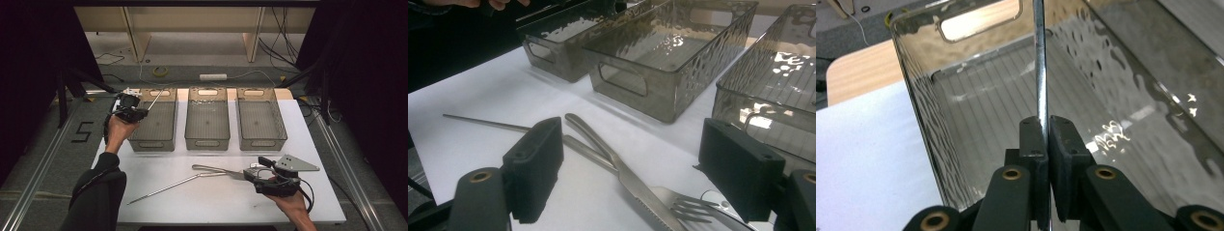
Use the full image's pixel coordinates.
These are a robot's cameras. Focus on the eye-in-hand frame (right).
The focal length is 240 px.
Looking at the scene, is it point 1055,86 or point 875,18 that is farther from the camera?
point 875,18

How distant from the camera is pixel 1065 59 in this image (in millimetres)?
258

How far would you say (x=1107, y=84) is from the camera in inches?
8.36

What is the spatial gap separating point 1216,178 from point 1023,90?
169 mm

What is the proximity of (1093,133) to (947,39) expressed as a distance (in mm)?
169

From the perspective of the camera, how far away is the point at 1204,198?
156 millimetres

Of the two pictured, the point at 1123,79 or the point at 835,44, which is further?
the point at 835,44

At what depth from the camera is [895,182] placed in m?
0.211

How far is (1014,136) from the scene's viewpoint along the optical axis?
0.222 metres

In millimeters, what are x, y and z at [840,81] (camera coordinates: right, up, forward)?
(-222, 42, 295)

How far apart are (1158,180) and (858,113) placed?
29.6 cm

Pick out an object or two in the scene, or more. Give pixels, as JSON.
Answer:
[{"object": "rod", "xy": [1040, 70]}]

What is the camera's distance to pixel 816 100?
1138 mm

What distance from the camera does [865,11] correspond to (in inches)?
54.14

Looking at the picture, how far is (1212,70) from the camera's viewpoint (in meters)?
0.164

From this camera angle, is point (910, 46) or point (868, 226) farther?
point (910, 46)

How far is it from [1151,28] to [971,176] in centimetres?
20.2

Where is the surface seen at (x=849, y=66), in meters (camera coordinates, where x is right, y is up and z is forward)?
(-0.219, 0.063, 0.306)
